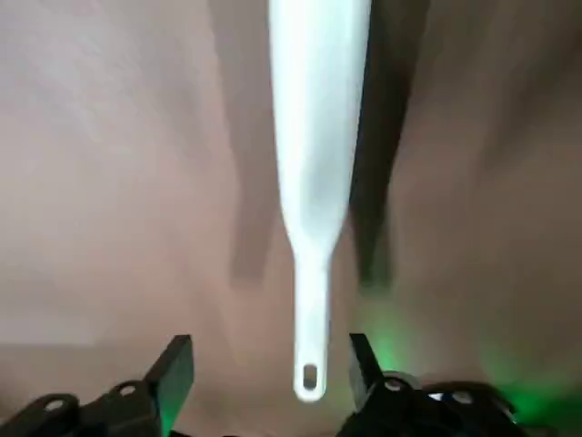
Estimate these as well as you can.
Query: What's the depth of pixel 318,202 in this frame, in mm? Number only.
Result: 203
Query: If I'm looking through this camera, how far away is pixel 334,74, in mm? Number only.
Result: 159
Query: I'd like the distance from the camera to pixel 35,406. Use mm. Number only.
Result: 95
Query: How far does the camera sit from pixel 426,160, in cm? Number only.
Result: 24.6
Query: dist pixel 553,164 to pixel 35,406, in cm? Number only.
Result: 30.4
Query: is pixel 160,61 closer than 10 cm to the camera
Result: no
